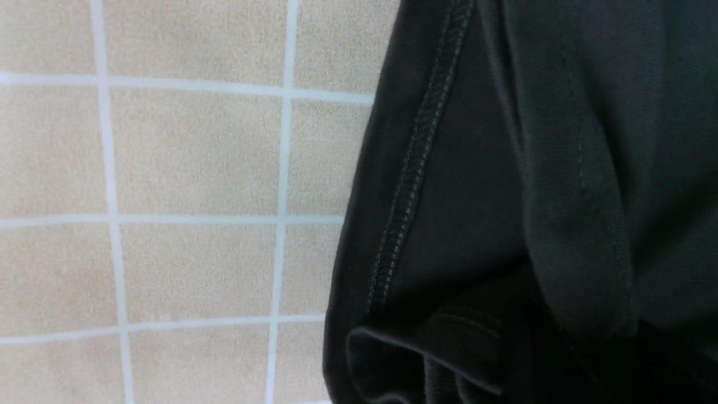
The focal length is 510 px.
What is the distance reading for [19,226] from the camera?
0.14 meters

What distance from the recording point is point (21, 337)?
15.2 cm

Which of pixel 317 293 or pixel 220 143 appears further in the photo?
pixel 317 293

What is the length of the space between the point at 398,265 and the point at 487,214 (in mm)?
26

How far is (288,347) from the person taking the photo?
174 mm

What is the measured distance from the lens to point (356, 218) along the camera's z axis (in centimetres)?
13.2

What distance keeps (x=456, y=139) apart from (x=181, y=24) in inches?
2.92

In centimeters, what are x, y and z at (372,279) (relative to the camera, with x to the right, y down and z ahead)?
(0.3, 1.9, 13.5)

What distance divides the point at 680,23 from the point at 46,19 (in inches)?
5.83

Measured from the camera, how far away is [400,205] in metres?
0.13

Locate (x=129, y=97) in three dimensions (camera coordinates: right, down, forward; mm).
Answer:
(-59, -28, 131)

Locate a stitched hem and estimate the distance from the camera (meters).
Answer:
[409,179], 0.126 meters

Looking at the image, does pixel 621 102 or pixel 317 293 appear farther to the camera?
pixel 317 293

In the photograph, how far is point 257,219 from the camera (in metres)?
0.15

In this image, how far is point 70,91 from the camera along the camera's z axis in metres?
0.13

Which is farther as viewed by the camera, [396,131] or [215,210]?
[215,210]

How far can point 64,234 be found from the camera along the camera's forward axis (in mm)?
142

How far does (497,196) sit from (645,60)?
4.5cm
